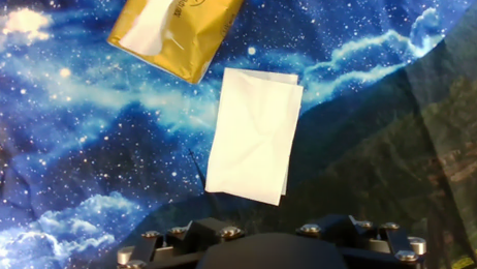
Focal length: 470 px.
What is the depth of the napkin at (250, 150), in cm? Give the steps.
Actual size ~ 13.5 cm
Endpoints: (243, 196), (264, 72)
Apparent size = sqrt((264 - 243)**2 + (196 - 72)**2) = 126 px
Distance = focal length * actual size / apparent size = 470 * 13.5 / 126 = 50.4 cm
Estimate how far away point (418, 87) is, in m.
0.509
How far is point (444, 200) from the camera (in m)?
0.519
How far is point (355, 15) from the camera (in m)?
0.499
